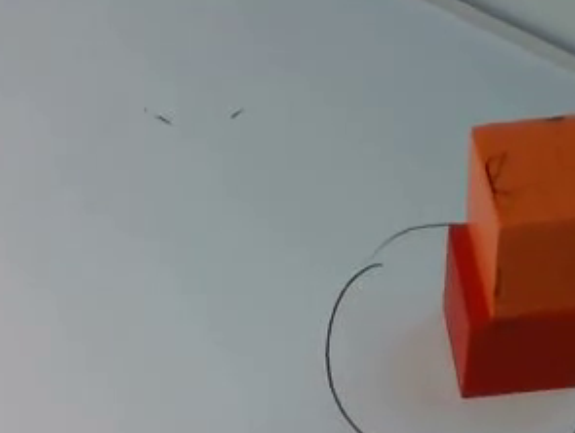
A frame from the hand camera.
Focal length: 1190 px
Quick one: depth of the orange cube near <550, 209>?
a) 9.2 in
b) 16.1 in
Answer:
b
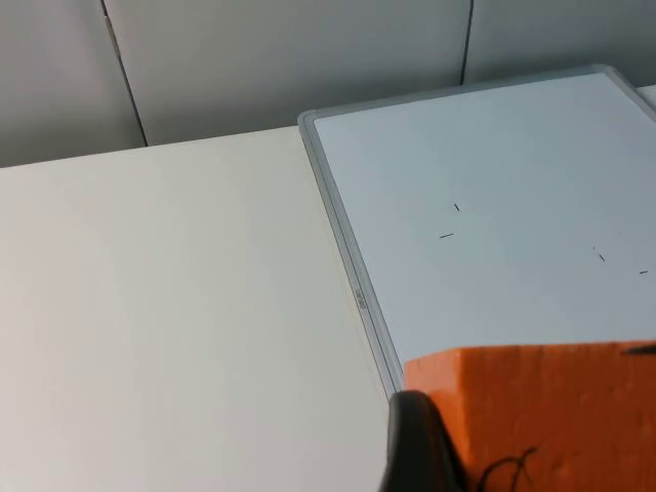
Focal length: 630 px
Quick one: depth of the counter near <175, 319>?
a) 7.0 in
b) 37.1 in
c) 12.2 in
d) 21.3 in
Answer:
d
